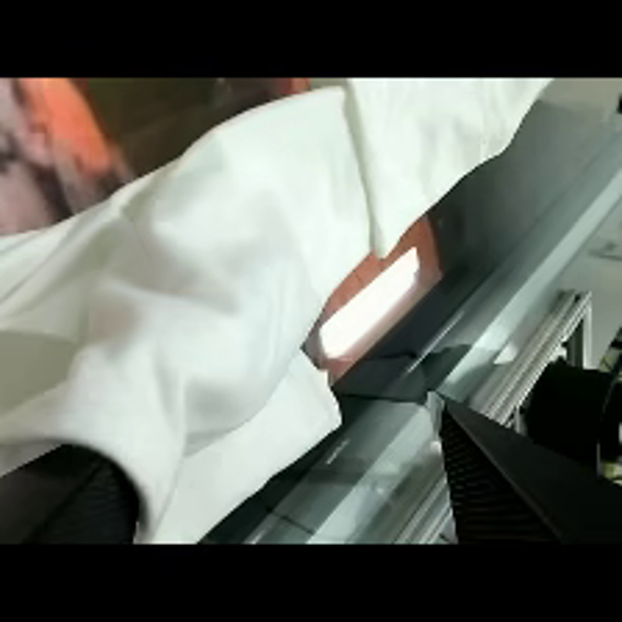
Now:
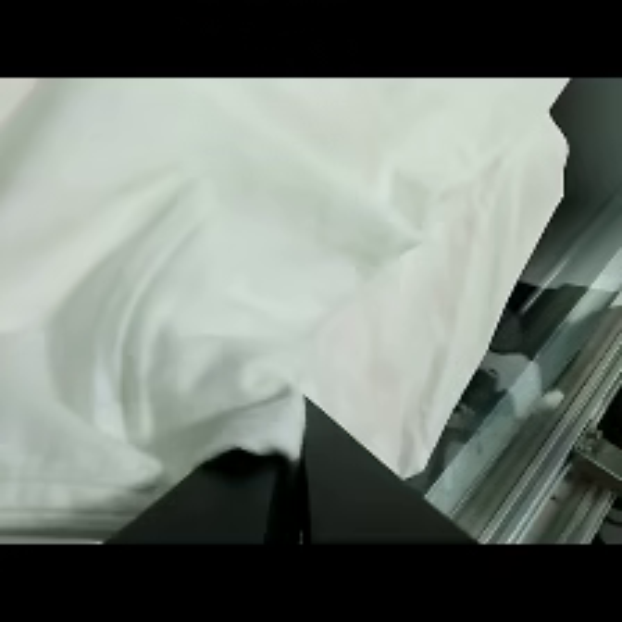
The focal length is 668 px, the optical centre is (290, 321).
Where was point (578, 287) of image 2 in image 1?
[465, 343]
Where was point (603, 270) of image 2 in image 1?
[487, 330]
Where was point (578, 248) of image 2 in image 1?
[465, 309]
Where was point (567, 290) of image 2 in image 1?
[455, 345]
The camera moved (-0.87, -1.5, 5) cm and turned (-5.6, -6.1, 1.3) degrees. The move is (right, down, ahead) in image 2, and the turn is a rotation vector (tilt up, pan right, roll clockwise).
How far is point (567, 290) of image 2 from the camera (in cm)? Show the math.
Match in image 1: (455, 345)
Lens distortion: small
Without the rotation = (455, 345) rotated by (5.6, 6.1, -1.3) degrees = (533, 275)
Disparity in x = 533 - 567 = -34 px
Pixels from centre = 533 - 290 = 243 px
Depth = (focal length × move right - pixels from centre × move ahead) / disparity = (668 × (-0.87) - 243 × 5) / (-34) = (-581.16 - 1215) / (-34) = -1796.16 / (-34) = 52.8 cm
